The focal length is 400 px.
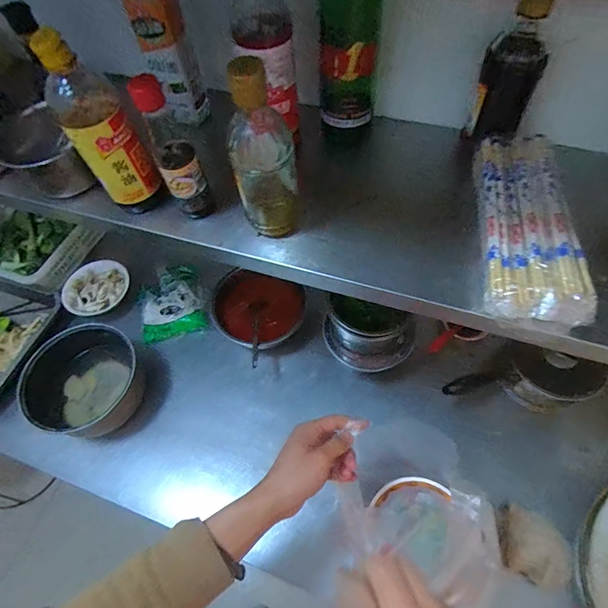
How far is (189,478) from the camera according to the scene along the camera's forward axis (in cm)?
73.7

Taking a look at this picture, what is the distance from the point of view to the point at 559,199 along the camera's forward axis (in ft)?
1.39

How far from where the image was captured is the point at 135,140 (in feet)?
1.48

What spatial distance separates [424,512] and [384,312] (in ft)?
1.07

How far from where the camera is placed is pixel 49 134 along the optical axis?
56.5 cm

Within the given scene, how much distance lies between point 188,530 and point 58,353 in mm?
513

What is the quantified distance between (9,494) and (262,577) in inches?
35.69

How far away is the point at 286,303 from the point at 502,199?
0.48m

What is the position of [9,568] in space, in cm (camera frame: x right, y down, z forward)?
(-104.3, 93.5, 141.7)

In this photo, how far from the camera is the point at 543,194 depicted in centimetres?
42.9

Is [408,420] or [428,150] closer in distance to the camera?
[428,150]

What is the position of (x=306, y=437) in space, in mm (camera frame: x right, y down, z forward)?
(3, 154, 464)

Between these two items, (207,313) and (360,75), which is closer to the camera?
(360,75)

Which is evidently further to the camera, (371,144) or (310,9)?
(371,144)

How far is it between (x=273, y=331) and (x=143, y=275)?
324mm

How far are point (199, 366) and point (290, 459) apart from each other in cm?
43.2

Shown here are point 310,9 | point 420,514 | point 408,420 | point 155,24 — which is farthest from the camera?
point 408,420

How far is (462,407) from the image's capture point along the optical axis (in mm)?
768

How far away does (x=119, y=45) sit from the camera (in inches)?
18.93

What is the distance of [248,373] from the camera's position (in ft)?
2.66

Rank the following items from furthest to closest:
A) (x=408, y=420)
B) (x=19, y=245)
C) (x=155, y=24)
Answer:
(x=19, y=245) > (x=408, y=420) > (x=155, y=24)

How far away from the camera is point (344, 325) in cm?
73.8

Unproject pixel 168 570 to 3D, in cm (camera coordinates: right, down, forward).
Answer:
(-13.1, 25.6, 38.5)
